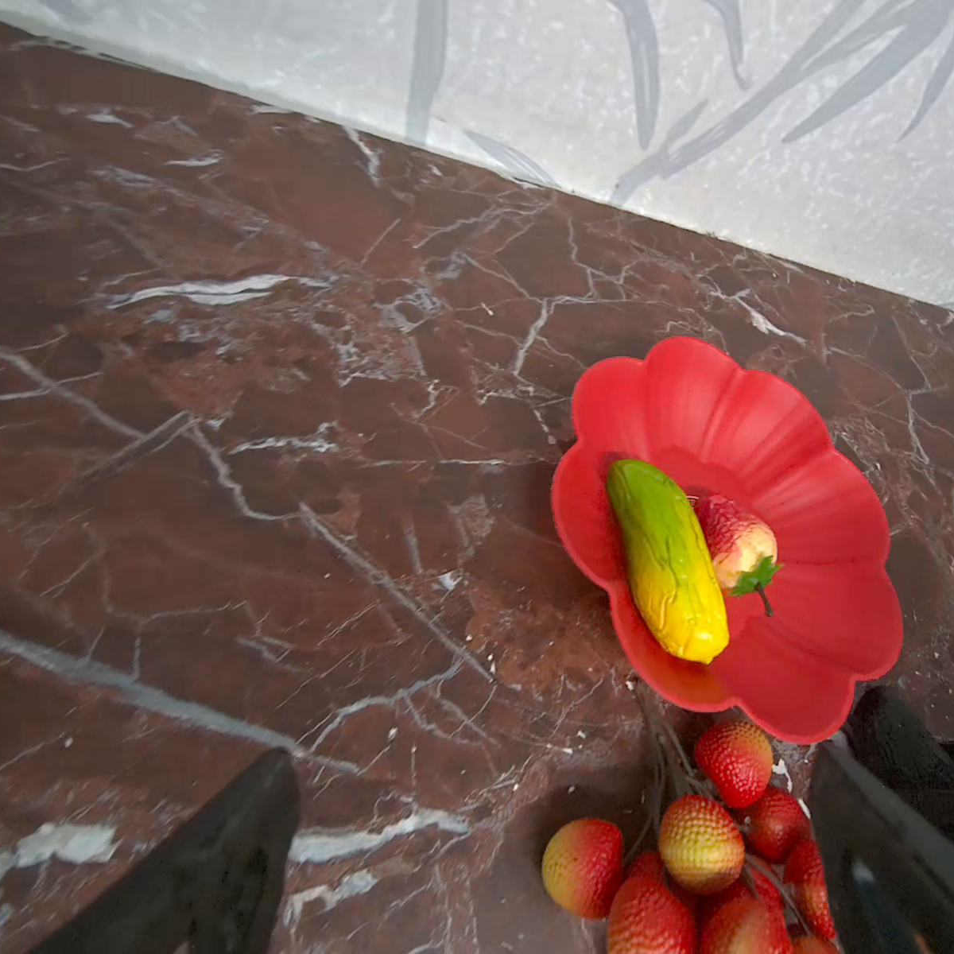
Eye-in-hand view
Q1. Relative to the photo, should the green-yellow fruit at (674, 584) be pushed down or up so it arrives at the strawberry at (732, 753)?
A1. down

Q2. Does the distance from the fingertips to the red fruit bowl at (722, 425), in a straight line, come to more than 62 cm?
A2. no

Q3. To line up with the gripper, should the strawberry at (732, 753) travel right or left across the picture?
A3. left

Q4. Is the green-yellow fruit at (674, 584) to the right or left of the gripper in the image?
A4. right

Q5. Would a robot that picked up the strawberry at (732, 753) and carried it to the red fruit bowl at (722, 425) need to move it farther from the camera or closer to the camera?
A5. farther

